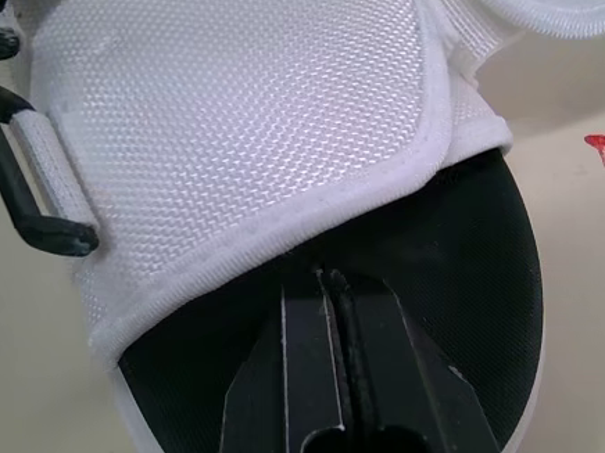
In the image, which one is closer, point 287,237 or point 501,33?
point 287,237

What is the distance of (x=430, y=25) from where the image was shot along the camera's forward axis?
105 mm

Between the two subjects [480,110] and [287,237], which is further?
[480,110]

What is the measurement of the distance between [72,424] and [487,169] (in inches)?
3.73

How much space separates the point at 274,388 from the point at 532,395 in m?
0.056

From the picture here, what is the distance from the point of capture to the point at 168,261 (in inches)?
3.25

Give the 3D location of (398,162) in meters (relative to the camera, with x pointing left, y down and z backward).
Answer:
(-0.015, -0.010, -0.087)

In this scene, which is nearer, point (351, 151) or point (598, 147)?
point (351, 151)

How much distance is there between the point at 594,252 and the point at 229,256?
0.260 feet

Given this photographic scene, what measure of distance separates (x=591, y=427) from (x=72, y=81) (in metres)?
0.111

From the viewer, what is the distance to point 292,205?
0.269 ft

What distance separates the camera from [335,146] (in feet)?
0.285

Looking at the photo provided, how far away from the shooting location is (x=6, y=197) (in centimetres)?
7.8

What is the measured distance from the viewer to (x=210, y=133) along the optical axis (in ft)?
0.288

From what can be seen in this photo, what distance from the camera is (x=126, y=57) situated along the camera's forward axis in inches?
3.85

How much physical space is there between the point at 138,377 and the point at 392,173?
0.180ft

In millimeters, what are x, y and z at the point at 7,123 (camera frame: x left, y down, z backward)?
(50, -17, -90)

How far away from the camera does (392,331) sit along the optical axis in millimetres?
73

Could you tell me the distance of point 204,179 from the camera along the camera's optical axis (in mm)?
85

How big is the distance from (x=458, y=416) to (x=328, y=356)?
0.67 inches

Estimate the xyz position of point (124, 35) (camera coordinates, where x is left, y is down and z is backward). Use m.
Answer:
(0.033, -0.035, -0.100)
